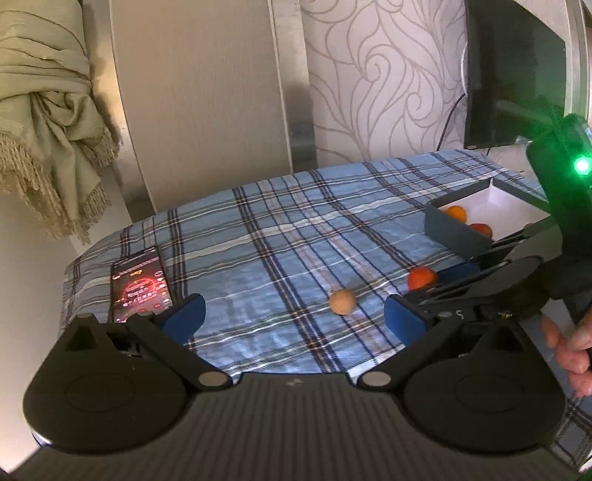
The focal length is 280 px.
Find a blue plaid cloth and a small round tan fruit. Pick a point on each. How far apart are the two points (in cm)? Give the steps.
Blue plaid cloth: at (281, 229), depth ≈ 36.8 cm
Small round tan fruit: at (343, 302), depth ≈ 23.2 cm
Offset in the image plane ≈ 8.8 cm
Depth offset = 36.8 - 23.2 = 13.6 cm
Straight-line distance = sqrt(offset in the image plane^2 + depth offset^2) = sqrt(8.8^2 + 13.6^2) = 16.2 cm
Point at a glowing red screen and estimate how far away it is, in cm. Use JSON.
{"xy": [141, 286], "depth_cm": 28.4}
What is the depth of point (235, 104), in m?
0.464
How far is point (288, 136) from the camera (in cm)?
52.0
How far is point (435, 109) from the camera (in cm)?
66.0
